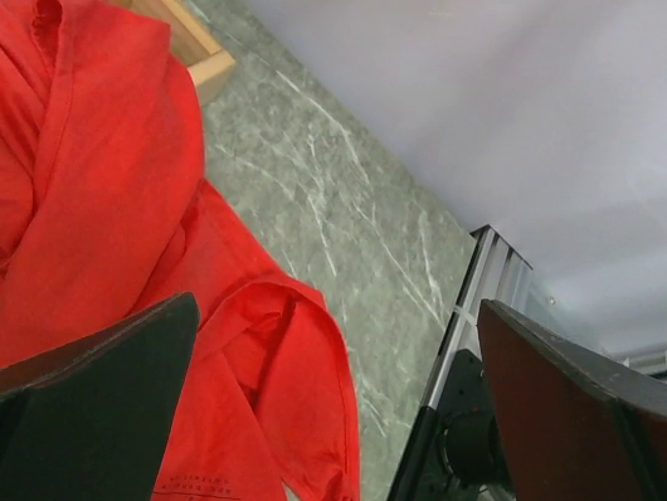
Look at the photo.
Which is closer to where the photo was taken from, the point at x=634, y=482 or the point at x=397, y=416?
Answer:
point at x=634, y=482
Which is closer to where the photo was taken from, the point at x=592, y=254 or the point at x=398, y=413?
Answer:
point at x=398, y=413
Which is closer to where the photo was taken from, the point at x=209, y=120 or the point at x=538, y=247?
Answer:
point at x=209, y=120
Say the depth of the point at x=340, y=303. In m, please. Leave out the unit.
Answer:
0.458
